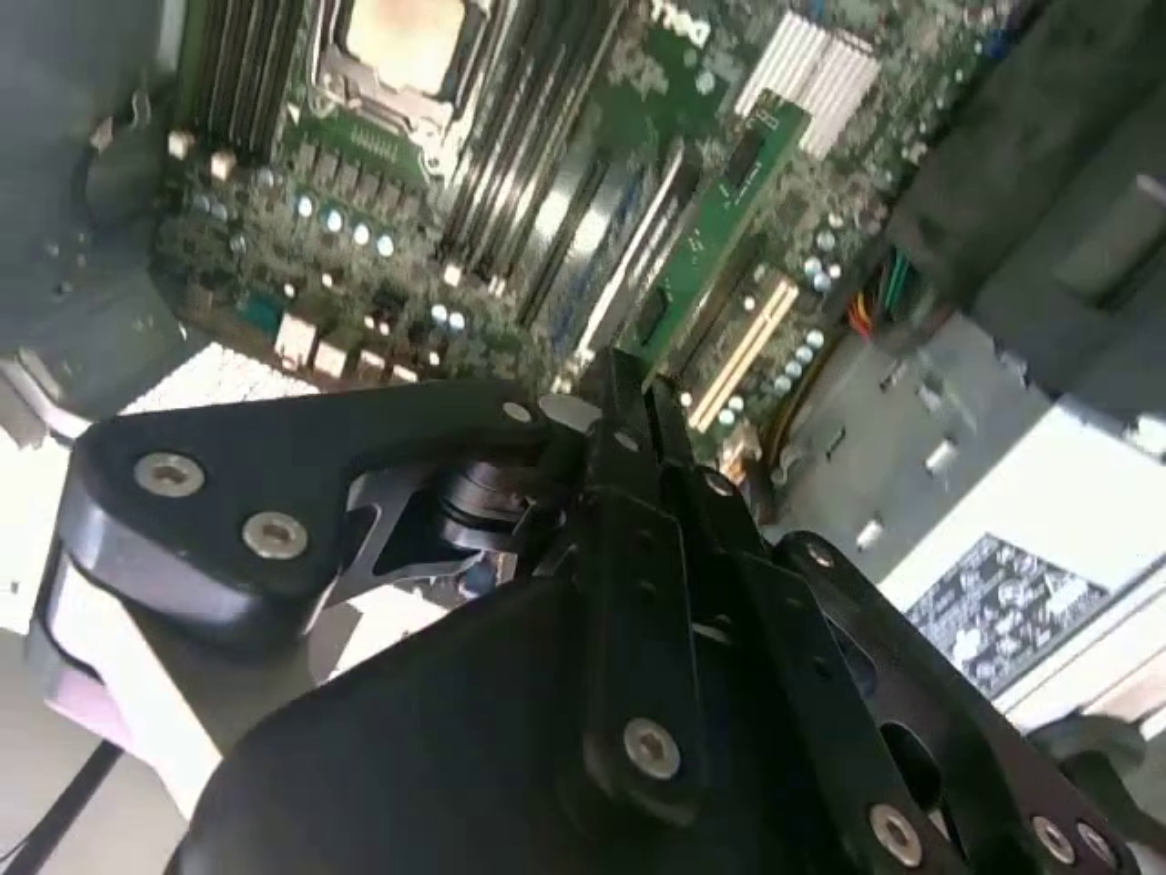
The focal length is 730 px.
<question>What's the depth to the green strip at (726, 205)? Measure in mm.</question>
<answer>161 mm</answer>
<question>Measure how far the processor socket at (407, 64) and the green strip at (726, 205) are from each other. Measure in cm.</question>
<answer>20.5 cm</answer>
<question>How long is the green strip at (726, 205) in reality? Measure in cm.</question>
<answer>6.3 cm</answer>
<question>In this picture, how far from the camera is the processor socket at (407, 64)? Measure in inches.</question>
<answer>11.9 in</answer>
